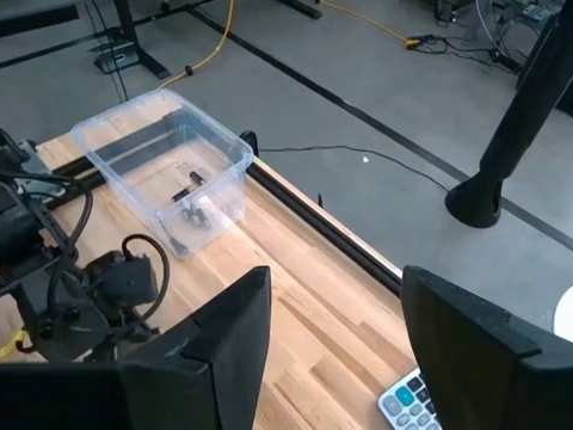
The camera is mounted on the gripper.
[INFO] farther from lens, the surface at <87, 73> or the surface at <67, 357>: The surface at <87, 73>
[INFO] the surface at <277, 80> depth from viewpoint: 2.59 m
[INFO] depth reading for the surface at <554, 115>: 2.42 m
[INFO] measured depth of the surface at <398, 298>: 0.61 m
[INFO] estimated depth of the surface at <164, 67>: 2.57 m
[INFO] distance camera to the surface at <246, 391>: 0.08 m
